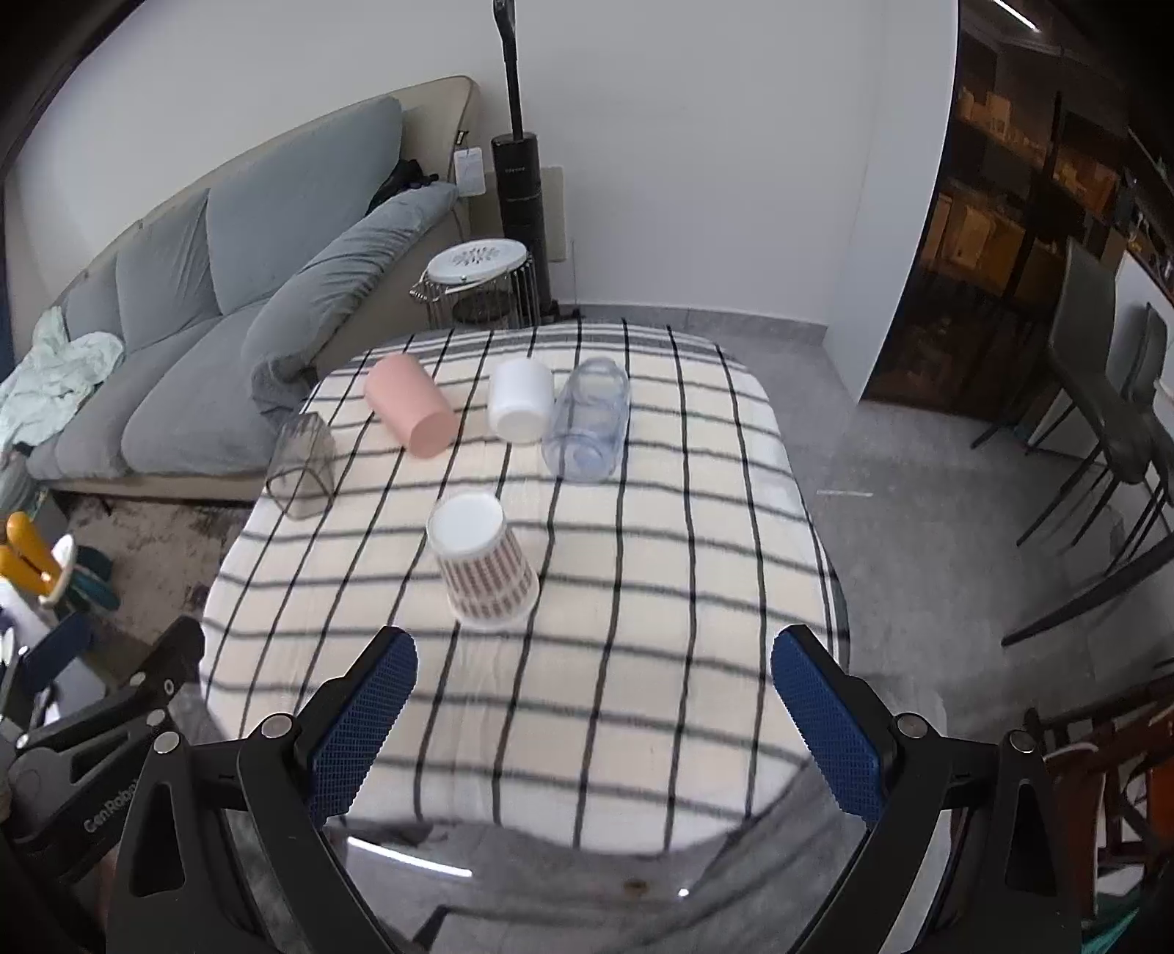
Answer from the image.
From the camera's viewpoint, the farther of the houndstooth paper cup located at x=491, y=581 and the tall black stick vacuum is the tall black stick vacuum.
The distance from the white cup located at x=523, y=382 to the pink cup located at x=401, y=392 is 126 mm.
The actual length of the white cup located at x=523, y=382 is close to 86 mm.
To grasp the white cup located at x=523, y=382, the gripper must open about 62 mm.
